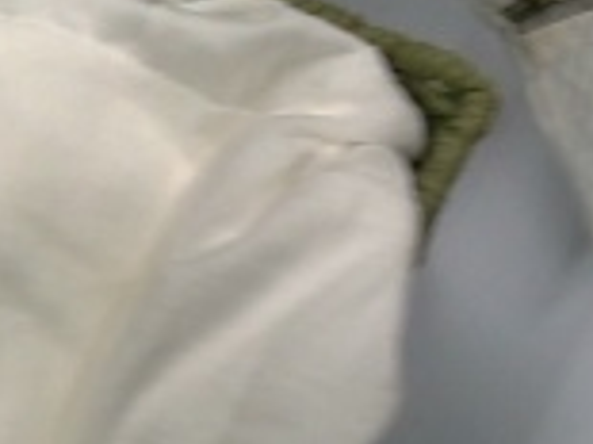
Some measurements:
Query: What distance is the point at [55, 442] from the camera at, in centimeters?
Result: I'd estimate 16.5cm.
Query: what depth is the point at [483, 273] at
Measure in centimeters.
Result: 28.4cm from the camera.
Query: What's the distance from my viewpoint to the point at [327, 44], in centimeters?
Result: About 17.4cm.
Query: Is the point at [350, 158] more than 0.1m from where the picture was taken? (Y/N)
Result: Y
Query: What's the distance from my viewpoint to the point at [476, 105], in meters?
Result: Depth: 0.174m.
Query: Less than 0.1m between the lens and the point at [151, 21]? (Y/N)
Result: N
